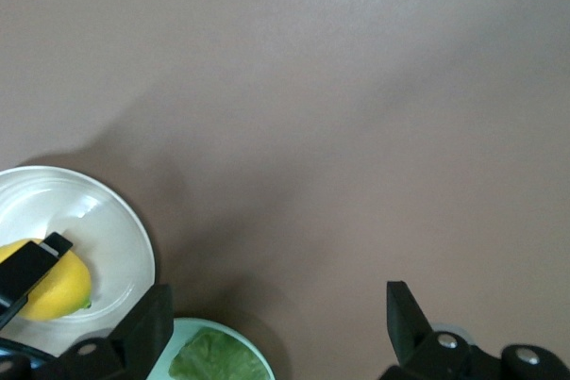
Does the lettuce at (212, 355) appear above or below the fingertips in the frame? Below
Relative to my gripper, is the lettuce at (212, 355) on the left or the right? Left
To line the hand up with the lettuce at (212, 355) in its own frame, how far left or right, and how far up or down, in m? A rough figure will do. 0.08 metres left, 0.16 metres down
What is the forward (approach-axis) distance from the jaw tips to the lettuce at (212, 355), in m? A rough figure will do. Approximately 0.18 metres
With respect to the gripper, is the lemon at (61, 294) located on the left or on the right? Left
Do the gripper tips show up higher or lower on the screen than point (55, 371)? Higher
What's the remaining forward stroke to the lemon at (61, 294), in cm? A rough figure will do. Approximately 14 centimetres
